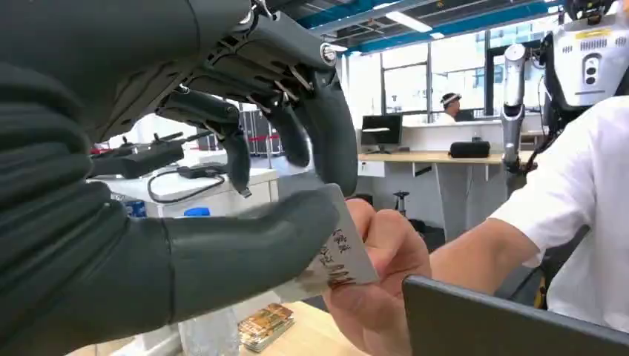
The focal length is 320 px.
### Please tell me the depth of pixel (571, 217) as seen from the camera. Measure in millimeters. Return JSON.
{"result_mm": 424}

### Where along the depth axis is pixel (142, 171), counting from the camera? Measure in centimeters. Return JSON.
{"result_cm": 56.8}

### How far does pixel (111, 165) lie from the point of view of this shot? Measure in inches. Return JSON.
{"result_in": 22.2}

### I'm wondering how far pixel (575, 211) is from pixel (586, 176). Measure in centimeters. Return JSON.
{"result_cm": 4.8}

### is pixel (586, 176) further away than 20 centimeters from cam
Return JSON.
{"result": true}

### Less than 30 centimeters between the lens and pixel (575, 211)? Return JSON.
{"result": false}

